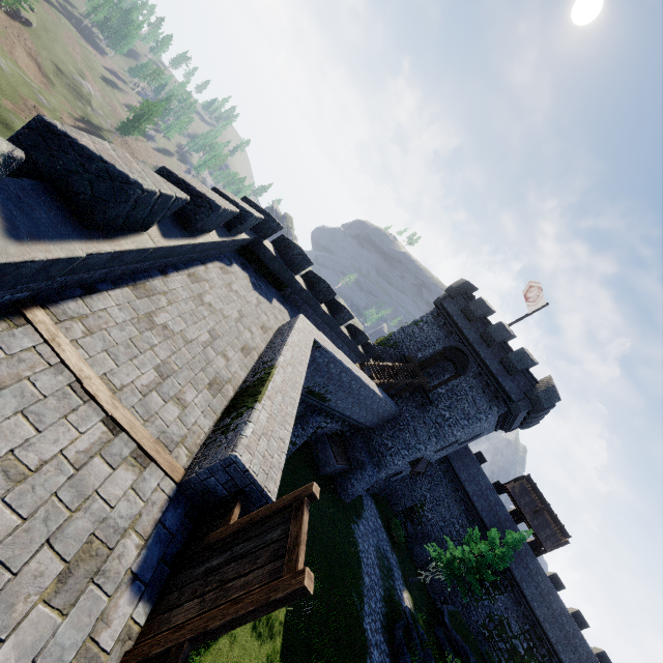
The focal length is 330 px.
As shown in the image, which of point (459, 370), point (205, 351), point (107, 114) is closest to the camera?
point (205, 351)

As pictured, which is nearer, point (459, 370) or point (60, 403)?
point (60, 403)

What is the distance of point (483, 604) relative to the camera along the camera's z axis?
30.8 meters

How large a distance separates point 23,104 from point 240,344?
7403 centimetres

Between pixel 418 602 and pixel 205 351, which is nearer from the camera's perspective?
pixel 205 351

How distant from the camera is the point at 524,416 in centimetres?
2695

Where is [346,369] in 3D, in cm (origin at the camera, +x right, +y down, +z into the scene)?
(71, 179, 1572)

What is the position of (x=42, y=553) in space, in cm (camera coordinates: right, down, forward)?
(-256, 197, 294)

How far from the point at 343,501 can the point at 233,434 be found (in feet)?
73.5

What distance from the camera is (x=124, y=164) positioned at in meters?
4.24

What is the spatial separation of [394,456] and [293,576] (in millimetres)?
24421

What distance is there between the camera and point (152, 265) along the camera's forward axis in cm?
648

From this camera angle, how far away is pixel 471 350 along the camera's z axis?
2589 cm

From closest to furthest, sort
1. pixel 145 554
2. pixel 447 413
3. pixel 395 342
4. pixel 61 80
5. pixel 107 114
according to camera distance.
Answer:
pixel 145 554 < pixel 447 413 < pixel 395 342 < pixel 61 80 < pixel 107 114

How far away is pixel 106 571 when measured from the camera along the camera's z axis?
3.29 m

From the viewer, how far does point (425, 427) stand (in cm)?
2539

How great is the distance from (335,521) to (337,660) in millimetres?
7271

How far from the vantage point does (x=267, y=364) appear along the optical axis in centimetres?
805

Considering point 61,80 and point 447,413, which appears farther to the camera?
point 61,80

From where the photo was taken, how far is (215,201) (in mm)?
6637

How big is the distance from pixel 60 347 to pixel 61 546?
7.26 ft

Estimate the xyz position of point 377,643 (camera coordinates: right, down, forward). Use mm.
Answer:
(2484, 16827, 17859)

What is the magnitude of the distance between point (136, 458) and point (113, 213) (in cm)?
309
